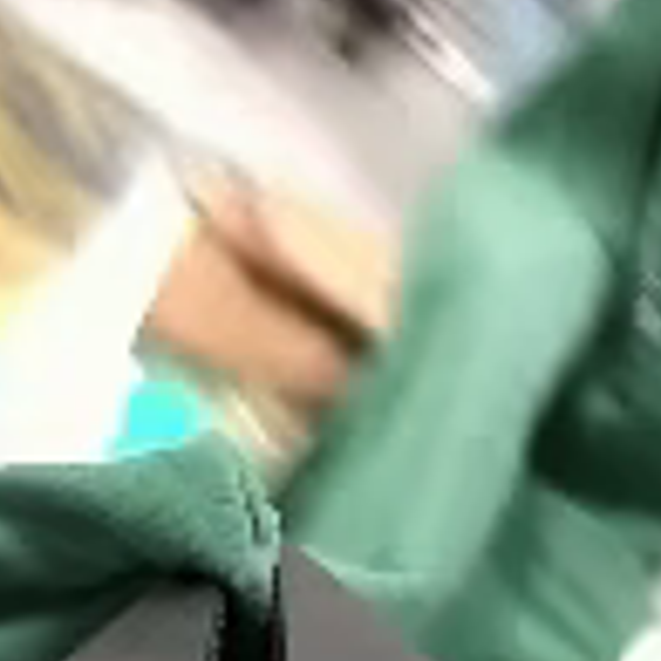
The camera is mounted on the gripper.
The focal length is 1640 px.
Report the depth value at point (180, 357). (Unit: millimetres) roughly 985 millimetres
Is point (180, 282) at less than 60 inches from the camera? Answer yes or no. yes
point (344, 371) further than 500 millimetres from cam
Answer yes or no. yes
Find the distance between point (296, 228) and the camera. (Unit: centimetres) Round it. roughly 104 centimetres
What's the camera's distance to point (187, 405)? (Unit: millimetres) roughly 1015 millimetres
